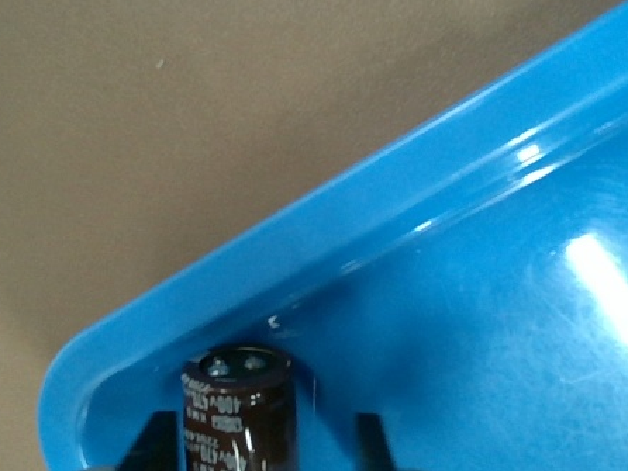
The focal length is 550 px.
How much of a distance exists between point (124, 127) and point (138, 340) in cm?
6.2

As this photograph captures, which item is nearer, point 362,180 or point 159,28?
point 362,180

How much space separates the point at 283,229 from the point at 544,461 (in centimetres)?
9.8

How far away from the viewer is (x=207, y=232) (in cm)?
15.5

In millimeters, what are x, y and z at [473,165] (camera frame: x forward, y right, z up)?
(108, 31, 14)

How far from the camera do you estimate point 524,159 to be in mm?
133

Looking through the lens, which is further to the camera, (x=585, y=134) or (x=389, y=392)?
(x=389, y=392)

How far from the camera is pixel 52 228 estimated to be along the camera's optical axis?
16.4cm

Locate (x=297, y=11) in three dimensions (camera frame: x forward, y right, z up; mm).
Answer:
(140, -4, 57)

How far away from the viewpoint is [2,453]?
0.607 ft

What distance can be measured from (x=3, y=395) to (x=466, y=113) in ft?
0.566

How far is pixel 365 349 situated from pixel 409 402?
0.064 feet

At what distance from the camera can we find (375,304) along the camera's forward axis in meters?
0.147

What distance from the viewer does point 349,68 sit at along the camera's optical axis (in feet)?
0.459

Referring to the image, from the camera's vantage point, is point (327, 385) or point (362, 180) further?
point (327, 385)

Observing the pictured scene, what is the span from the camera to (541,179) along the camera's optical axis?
134mm

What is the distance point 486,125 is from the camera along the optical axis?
0.348 ft

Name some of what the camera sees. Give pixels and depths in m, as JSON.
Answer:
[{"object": "capacitor", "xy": [241, 460], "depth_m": 0.132}]
